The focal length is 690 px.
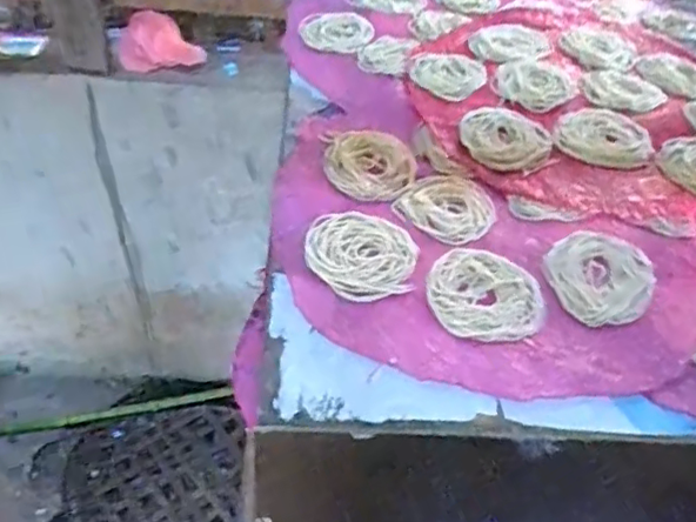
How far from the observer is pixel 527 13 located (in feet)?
2.344

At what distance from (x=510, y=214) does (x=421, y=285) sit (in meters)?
0.105

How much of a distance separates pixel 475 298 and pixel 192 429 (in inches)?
44.88

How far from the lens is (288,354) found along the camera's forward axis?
422 millimetres

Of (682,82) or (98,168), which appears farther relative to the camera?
(98,168)

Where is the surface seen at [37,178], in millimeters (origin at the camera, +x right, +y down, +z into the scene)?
(-526, -140, 1167)

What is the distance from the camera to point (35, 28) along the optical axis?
1.060 m

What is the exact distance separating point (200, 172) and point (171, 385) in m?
0.636

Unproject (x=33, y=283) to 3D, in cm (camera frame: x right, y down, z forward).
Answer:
(-61.9, 4.5, 135.8)

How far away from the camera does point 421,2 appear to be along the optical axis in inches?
29.53

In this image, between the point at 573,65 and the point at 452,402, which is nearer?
the point at 452,402

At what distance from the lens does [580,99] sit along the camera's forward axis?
0.606m

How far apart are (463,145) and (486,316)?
0.571ft

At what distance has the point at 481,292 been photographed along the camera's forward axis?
466mm

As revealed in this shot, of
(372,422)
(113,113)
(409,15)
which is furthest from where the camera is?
(113,113)

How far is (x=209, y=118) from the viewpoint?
102.8 cm

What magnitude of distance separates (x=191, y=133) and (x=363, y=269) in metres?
0.658

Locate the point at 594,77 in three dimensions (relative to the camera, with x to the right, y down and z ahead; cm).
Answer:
(22.7, -17.0, 63.7)

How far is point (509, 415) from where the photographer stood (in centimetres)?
40.8

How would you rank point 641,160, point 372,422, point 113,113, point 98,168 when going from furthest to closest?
point 98,168 → point 113,113 → point 641,160 → point 372,422

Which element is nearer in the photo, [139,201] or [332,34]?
[332,34]

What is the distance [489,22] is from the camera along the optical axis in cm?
70.6

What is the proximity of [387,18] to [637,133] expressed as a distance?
0.913ft
